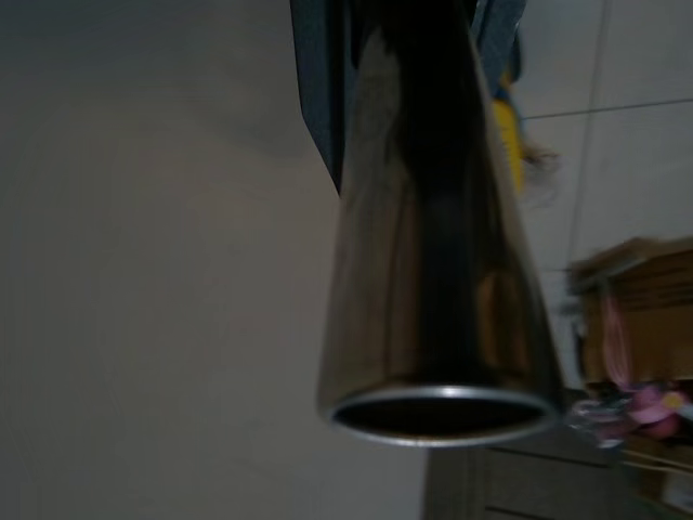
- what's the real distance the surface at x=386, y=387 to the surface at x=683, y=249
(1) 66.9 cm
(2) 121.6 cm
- (2) 121.6 cm
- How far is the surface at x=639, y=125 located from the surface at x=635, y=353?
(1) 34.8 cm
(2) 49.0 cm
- (2) 49.0 cm
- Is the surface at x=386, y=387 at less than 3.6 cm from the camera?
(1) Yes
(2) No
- (2) No
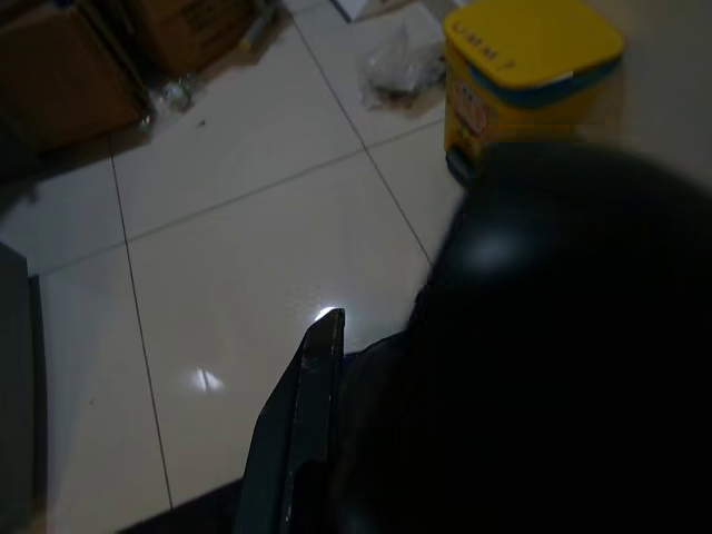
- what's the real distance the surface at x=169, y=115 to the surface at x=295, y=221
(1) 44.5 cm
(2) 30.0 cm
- (1) 44.5 cm
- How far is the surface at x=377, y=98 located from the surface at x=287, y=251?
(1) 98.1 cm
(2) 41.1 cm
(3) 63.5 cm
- (2) 41.1 cm
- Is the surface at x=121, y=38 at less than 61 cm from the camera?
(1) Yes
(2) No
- (2) No
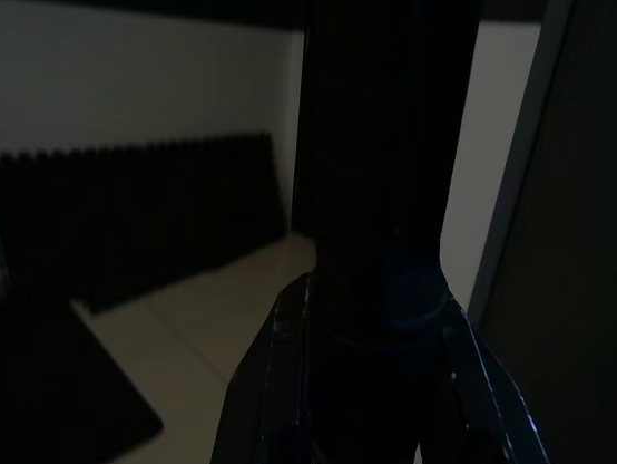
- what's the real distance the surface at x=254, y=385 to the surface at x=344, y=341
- 1.5 cm
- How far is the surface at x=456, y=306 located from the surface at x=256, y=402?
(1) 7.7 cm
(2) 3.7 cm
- (2) 3.7 cm
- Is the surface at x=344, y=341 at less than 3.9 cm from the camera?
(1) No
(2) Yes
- (1) No
